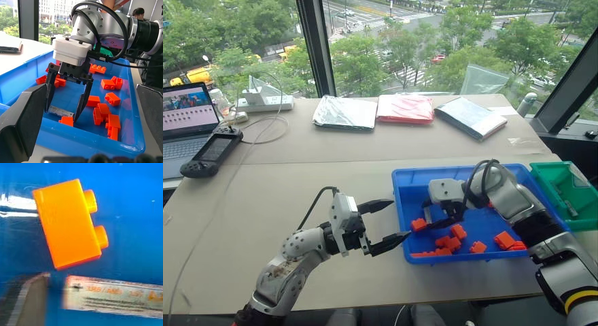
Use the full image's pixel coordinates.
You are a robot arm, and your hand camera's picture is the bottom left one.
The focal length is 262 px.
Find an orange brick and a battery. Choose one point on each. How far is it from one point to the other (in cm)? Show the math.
Orange brick: at (71, 224), depth ≈ 9.7 cm
Battery: at (124, 297), depth ≈ 10.3 cm
Offset across the image ≈ 3.5 cm
Depth offset = 10.3 - 9.7 = 0.6 cm
Total distance = √(offset across the image² + depth offset²) = √(3.5² + 0.6²) = 3.6 cm
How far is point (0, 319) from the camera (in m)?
0.07
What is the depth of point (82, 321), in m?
0.12
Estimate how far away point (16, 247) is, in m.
0.12
